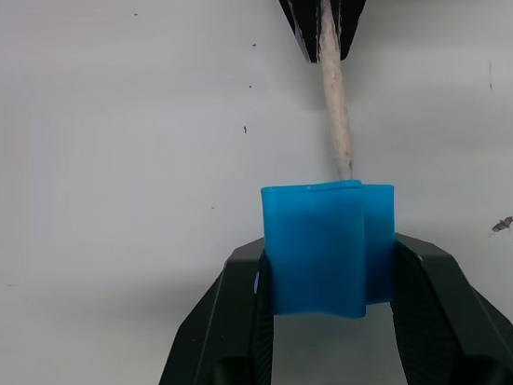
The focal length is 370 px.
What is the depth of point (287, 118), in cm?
11.9
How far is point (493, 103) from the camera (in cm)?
12.5
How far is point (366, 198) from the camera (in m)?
0.085
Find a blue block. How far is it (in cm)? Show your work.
Position in the image: (328, 230)
Edge pixels: (327, 183), (327, 312)
Size in the image = 312 - 183 = 129 px
Real size: about 2.9 cm
Depth = focal length * real size / size in the image = 370 * 2.9 / 129 = 8.3 cm
